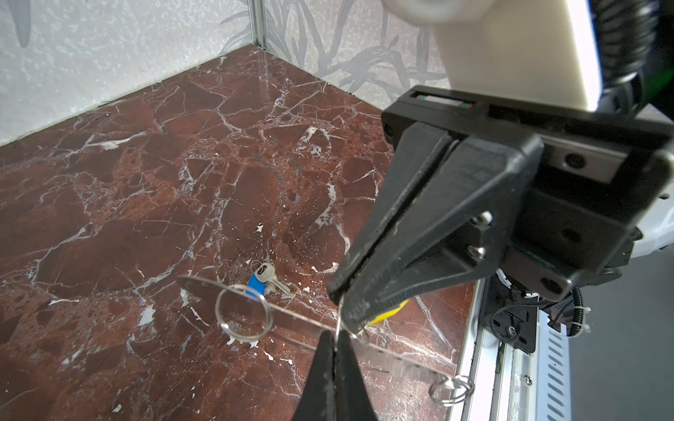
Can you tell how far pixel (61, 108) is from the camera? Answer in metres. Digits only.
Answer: 0.423
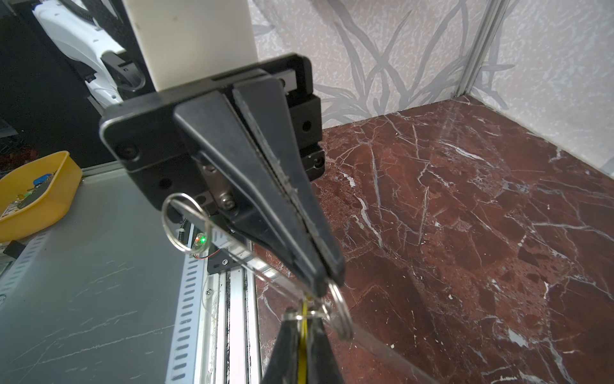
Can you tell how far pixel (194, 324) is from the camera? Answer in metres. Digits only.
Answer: 0.340
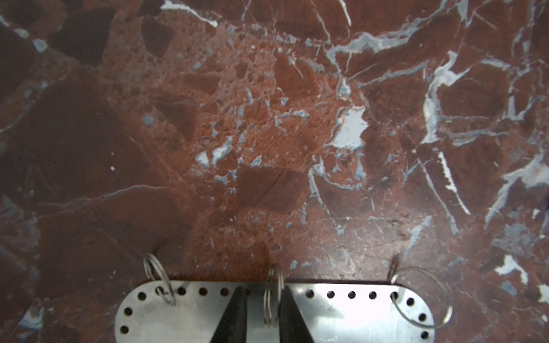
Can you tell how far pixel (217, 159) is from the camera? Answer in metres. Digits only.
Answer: 0.101
